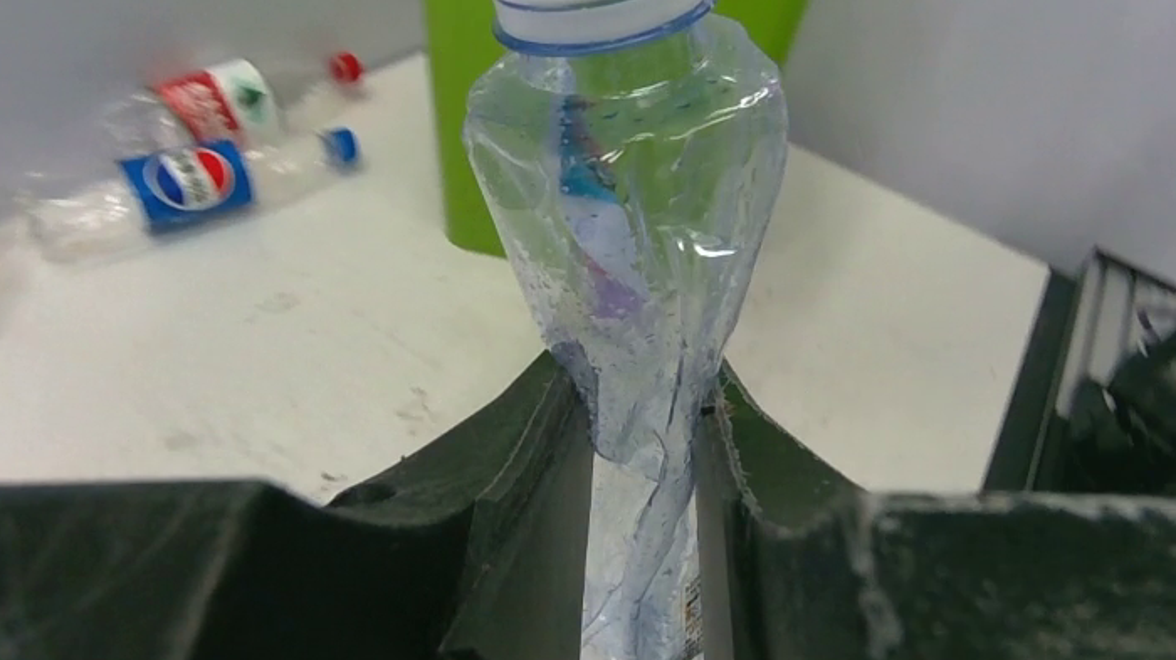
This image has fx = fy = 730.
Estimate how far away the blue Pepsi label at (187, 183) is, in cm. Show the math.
True size ≈ 5.5 cm
Edge pixels: (180, 149), (195, 222)
Size in pixels = √((195 - 180)² + (222 - 149)²) = 75 px
Distance from the camera = focal length · true size / size in pixels = 730 · 5.5 / 75 = 53.5 cm
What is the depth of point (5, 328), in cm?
47.5
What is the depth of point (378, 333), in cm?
52.8
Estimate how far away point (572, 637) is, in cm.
11.7
